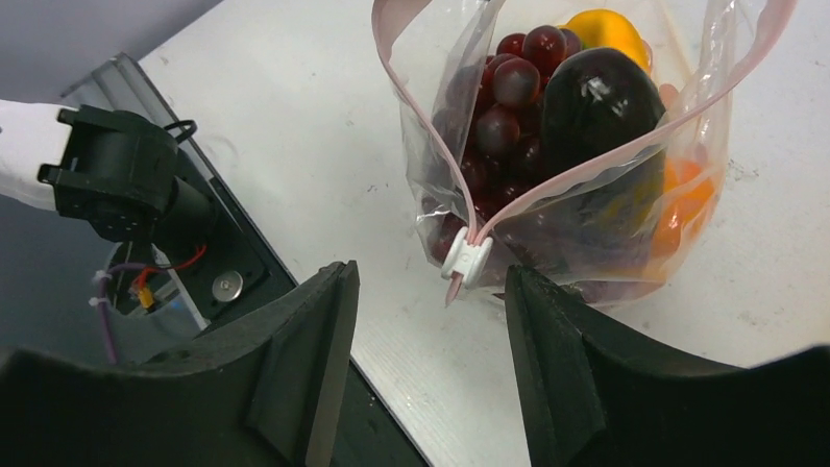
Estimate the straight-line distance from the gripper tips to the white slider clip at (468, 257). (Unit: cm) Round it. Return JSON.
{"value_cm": 2}
